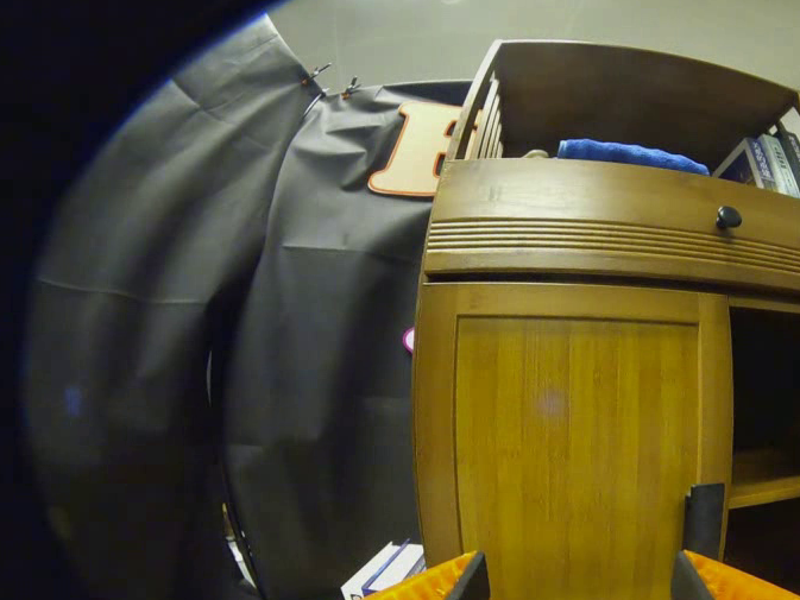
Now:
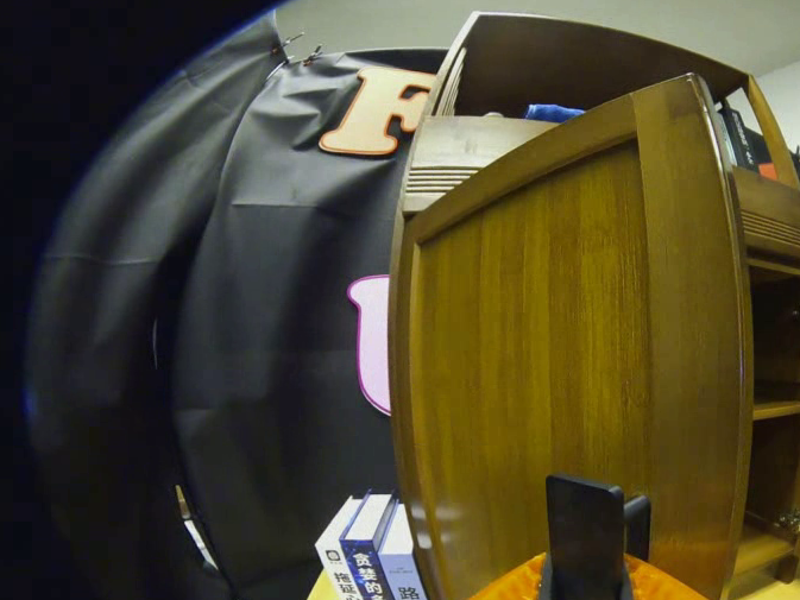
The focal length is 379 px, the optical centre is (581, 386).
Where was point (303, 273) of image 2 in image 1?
[358, 319]
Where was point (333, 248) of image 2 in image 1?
[387, 294]
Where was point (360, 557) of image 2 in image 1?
out of view
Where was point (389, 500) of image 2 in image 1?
[422, 551]
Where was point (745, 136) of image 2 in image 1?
out of view
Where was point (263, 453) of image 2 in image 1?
[313, 489]
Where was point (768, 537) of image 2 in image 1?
out of view
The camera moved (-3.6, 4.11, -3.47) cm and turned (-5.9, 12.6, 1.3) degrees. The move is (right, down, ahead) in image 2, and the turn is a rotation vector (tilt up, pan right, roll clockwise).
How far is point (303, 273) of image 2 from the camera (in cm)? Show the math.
Same point in image 1: (358, 319)
Lens distortion: too large to triangulate
Estimated depth ≈ 48.5 cm
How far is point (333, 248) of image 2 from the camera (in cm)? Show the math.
Same point in image 1: (387, 294)
Lens distortion: too large to triangulate
Estimated depth ≈ 52.0 cm
